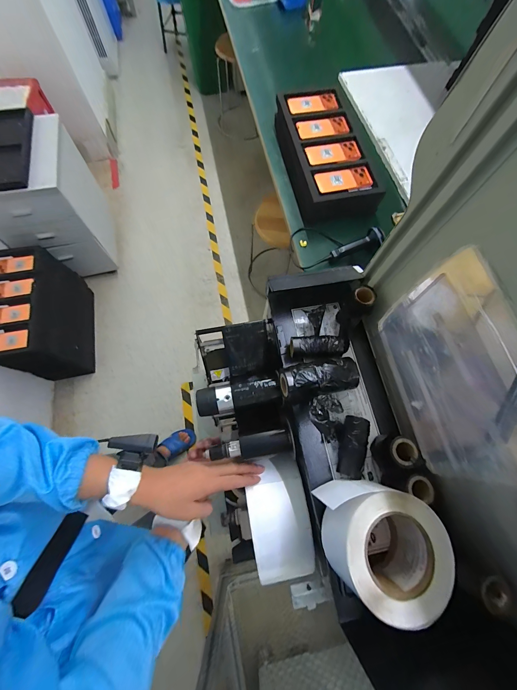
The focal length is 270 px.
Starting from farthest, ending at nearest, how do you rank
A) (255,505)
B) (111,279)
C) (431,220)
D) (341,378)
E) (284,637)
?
(111,279)
(284,637)
(255,505)
(341,378)
(431,220)

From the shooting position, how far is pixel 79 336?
126.9 centimetres

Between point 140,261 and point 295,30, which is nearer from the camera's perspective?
point 295,30

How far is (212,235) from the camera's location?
171.5 cm

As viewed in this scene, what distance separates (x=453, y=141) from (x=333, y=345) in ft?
0.88

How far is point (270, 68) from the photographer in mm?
1216

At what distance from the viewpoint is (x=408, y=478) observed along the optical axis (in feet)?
1.19

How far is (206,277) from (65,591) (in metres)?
1.47

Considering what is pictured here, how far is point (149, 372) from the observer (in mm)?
1481

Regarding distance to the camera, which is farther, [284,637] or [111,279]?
[111,279]

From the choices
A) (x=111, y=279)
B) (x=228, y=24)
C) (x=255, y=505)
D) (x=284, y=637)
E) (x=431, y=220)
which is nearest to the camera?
(x=431, y=220)

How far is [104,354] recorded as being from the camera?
1.54 m

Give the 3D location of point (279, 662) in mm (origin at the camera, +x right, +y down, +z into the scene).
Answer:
(77, 1192, 1030)

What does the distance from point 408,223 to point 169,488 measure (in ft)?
1.59

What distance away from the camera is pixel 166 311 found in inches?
65.60

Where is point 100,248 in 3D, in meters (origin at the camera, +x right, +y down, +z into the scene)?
(-0.825, -0.504, 1.430)

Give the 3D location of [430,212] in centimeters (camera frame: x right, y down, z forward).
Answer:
(18.8, -14.5, 30.0)

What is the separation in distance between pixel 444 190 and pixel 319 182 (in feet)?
2.00

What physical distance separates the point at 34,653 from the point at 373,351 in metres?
0.53

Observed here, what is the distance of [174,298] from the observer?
168.2 cm

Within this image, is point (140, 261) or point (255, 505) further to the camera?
point (140, 261)

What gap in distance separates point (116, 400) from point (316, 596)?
1.33 meters

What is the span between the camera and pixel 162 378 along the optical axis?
145.8 centimetres
